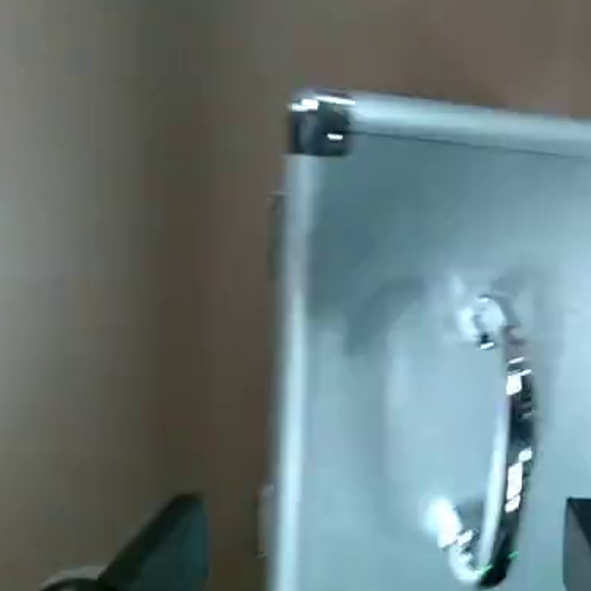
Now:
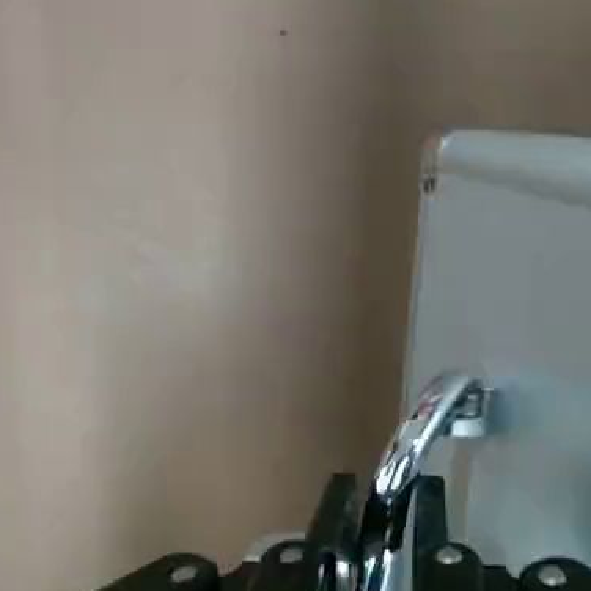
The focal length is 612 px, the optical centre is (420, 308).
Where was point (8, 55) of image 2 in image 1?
out of view
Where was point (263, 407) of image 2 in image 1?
[43, 413]
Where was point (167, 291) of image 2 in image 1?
out of view
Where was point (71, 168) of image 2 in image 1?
out of view
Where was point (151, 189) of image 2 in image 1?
out of view
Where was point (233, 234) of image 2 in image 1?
out of view
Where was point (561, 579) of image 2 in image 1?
on the gripper
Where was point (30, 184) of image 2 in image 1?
out of view
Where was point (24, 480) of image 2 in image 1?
out of view
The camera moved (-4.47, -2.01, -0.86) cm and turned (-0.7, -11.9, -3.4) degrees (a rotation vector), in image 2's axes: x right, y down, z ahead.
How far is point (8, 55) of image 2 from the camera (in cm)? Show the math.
In image 1: out of view, so can't triangulate
Depth ≈ 36.3 cm
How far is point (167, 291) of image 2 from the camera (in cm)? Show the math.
In image 1: out of view, so can't triangulate
Depth ≈ 39.9 cm
